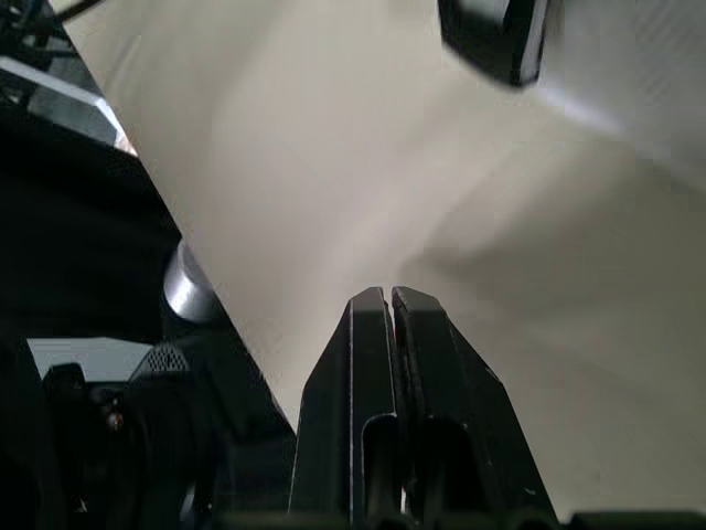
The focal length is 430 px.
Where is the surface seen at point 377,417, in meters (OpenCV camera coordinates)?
(0.003, 0.021, 0.060)

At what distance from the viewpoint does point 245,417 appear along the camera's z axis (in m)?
0.240

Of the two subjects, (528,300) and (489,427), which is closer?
(489,427)

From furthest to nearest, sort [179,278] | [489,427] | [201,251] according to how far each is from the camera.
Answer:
[179,278]
[201,251]
[489,427]

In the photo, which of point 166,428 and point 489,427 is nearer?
point 489,427

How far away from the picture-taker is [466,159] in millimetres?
114

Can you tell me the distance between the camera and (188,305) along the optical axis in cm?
33.7

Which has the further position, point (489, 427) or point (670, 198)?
point (670, 198)

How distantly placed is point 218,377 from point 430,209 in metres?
0.186

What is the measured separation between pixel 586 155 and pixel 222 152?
130 millimetres

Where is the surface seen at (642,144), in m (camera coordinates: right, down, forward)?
(0.060, -0.026, 0.088)

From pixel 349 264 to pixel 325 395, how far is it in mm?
64

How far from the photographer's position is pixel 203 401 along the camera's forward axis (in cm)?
23.6

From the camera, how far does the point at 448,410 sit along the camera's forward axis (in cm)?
6.2

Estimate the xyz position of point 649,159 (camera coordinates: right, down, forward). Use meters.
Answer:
(0.061, -0.023, 0.088)

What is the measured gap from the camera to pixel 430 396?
6.3cm

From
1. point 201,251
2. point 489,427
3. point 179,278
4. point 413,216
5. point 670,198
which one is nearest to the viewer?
point 489,427

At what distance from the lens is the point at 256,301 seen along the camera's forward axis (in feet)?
0.486

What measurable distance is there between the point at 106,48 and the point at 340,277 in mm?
224

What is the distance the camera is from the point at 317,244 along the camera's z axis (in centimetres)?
13.5

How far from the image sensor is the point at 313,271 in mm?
134

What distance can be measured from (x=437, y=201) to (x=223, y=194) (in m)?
0.090

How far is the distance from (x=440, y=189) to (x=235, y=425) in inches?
7.13
